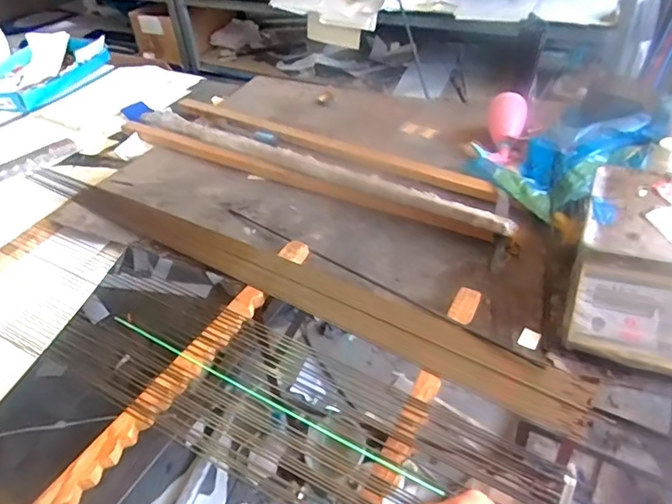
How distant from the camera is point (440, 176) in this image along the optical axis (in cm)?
103.4

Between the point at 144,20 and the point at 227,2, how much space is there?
48.5 cm

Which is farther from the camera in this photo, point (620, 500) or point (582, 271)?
point (620, 500)

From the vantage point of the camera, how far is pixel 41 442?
1.600m

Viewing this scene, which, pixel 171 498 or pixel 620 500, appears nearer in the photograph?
pixel 620 500

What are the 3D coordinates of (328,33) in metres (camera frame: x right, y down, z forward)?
(-0.027, -0.759, 1.841)

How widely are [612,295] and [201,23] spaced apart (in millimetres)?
2054

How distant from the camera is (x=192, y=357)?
0.747 meters

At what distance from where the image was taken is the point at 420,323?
2.450 feet

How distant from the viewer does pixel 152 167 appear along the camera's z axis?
3.862 ft

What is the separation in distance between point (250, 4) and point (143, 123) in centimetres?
95.6

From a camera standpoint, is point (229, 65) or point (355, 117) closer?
point (355, 117)

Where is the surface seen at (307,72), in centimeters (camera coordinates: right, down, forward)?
(-11.8, -74.3, 219.5)

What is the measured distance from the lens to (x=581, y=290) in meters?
0.706

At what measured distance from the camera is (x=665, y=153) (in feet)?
2.765

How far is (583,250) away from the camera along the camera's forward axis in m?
0.710

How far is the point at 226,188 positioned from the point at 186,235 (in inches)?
7.30

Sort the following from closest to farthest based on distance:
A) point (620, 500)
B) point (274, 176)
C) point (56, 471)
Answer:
point (274, 176), point (620, 500), point (56, 471)

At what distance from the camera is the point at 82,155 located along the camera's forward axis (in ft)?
4.243

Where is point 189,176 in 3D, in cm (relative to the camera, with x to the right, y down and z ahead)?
(-31.6, -16.2, 114.4)

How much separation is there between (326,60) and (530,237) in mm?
1498

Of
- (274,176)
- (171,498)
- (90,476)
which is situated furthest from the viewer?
(171,498)

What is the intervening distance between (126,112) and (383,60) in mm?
1086
